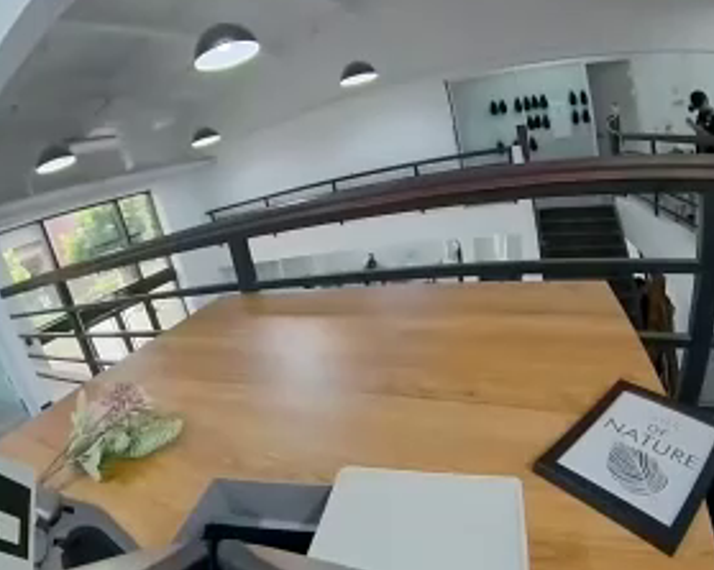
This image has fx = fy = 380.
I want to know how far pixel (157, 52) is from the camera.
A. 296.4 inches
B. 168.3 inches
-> B. 168.3 inches
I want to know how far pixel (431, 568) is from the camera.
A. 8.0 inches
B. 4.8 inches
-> A. 8.0 inches
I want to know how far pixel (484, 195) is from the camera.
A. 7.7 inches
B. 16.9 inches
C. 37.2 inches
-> C. 37.2 inches
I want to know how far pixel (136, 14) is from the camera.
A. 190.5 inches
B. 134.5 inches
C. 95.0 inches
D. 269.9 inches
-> B. 134.5 inches
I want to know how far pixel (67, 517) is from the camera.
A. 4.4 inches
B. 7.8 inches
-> B. 7.8 inches
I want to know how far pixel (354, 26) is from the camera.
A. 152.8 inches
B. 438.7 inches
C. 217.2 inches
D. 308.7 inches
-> C. 217.2 inches
